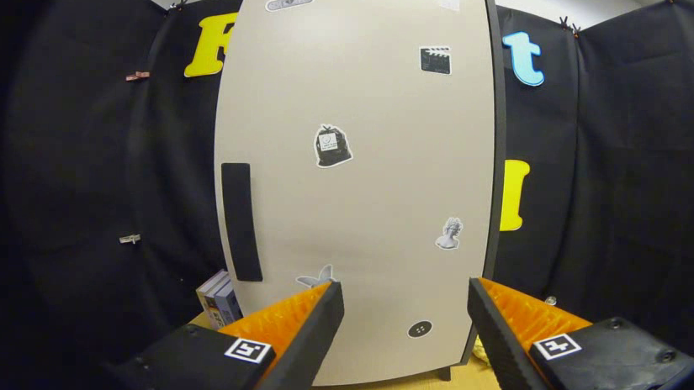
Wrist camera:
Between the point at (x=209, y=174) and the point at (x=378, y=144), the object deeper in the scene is the point at (x=209, y=174).
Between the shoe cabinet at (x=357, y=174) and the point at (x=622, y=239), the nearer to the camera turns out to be the shoe cabinet at (x=357, y=174).
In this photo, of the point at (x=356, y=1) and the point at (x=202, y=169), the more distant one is the point at (x=202, y=169).
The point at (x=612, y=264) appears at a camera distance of 618 millimetres.
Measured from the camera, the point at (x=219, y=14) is 755 millimetres away.
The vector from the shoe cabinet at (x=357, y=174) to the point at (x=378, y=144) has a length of 45 millimetres.
